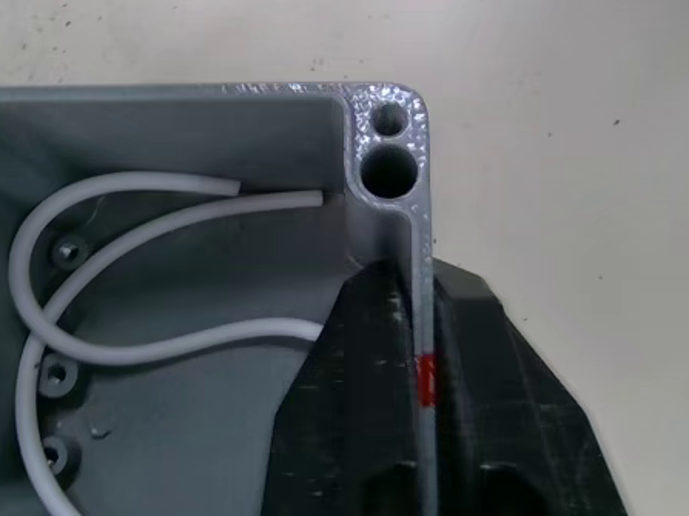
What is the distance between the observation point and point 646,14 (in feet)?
0.440

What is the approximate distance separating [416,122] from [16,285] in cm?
7.6

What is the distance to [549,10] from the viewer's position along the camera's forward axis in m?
0.134

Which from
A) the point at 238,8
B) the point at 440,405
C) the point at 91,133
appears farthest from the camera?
the point at 238,8

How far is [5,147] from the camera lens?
95mm

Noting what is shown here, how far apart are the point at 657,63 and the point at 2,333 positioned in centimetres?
14.3

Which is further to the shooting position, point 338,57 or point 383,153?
point 338,57

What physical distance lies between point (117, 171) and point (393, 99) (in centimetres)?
5.7

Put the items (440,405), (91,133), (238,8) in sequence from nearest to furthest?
(440,405) < (91,133) < (238,8)

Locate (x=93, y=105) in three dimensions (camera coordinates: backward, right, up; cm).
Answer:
(-8.5, -3.6, 2.2)

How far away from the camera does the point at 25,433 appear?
105mm

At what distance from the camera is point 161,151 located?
10.2 cm

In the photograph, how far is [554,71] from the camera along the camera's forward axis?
0.131 metres

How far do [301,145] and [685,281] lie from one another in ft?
0.268

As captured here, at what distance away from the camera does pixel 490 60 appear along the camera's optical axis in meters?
0.132

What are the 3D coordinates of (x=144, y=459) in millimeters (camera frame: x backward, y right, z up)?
(-111, -36, -36)

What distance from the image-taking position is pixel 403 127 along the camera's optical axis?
84 millimetres

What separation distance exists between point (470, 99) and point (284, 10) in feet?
0.154

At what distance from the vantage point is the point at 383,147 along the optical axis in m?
0.081

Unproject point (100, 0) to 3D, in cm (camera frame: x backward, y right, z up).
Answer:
(-13.7, -5.6, 6.0)

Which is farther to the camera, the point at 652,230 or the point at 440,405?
the point at 652,230

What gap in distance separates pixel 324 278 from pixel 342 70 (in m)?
0.048

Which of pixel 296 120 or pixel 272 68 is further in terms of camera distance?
pixel 272 68
